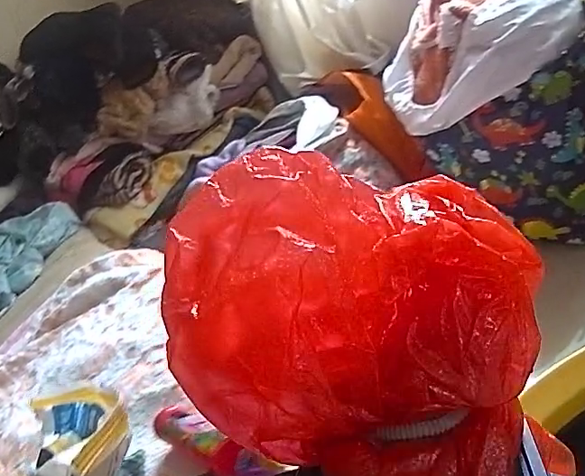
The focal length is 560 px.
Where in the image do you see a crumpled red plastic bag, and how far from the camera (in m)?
(355, 320), 0.085 m

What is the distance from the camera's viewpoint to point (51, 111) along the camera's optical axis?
5.573 ft

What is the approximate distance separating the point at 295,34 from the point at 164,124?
0.513m

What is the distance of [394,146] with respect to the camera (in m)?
1.638

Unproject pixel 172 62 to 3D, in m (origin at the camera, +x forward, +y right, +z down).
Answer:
(1.764, -0.417, -0.579)

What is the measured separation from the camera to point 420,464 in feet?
0.281

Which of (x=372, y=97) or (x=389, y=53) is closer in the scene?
(x=372, y=97)

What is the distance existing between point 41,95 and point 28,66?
0.458 ft

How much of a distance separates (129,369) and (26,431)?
0.171m

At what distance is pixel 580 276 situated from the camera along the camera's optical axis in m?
1.044

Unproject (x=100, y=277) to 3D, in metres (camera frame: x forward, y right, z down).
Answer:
(0.830, -0.302, 0.054)

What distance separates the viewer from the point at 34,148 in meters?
1.683

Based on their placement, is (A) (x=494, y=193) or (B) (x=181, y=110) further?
(B) (x=181, y=110)

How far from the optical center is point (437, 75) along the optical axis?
1081mm

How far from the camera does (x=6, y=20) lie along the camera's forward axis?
7.194 feet

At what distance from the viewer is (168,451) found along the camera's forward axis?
39.6 cm

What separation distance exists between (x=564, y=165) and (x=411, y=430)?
3.474ft
